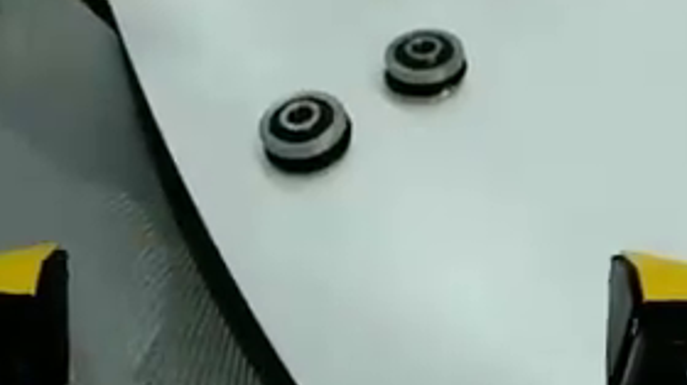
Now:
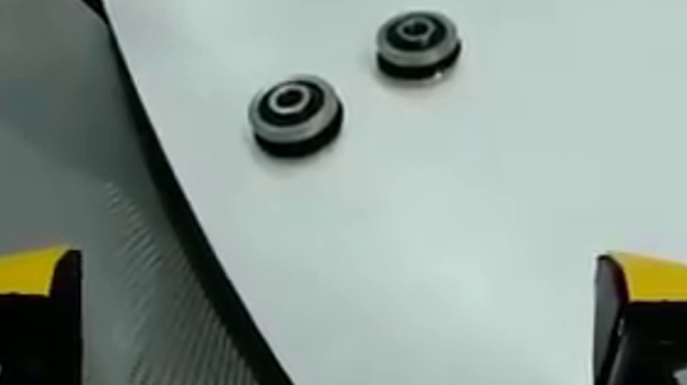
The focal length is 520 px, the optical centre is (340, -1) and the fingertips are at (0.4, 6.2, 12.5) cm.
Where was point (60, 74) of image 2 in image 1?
[70, 83]
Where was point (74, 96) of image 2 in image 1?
[85, 106]
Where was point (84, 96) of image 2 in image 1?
[94, 106]
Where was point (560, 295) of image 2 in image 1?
[568, 303]
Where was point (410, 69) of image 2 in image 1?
[418, 87]
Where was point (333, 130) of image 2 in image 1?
[342, 146]
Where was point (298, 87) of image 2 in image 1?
[308, 103]
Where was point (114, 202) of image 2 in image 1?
[126, 213]
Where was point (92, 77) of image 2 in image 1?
[101, 86]
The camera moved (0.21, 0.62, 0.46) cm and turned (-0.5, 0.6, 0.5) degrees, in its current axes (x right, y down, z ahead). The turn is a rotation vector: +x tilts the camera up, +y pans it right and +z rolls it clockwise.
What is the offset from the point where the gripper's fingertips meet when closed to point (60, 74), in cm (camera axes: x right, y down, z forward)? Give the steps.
Match in image 1: (70, 83)
Lens distortion: too large to triangulate
Estimated depth ≈ 26.0 cm
Right of the camera ≈ -15.7 cm
Down from the camera ≈ 4.2 cm
From the fingertips = (right, down, depth) - fingertips = (-15.7, 4.2, 26.0) - (0.4, 6.2, 12.5) = (-16.1, -2.0, 13.5) cm
Is that point where the fingertips would close? no
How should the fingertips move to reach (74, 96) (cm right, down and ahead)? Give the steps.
Match in image 1: (85, 106)
Lens distortion: too large to triangulate
Estimated depth ≈ 25.5 cm
Right of the camera ≈ -14.5 cm
Down from the camera ≈ 5.3 cm
From the fingertips = (right, down, depth) - fingertips = (-14.5, 5.3, 25.5) - (0.4, 6.2, 12.5) = (-14.9, -0.9, 13.0) cm
Is that point where the fingertips would close? no
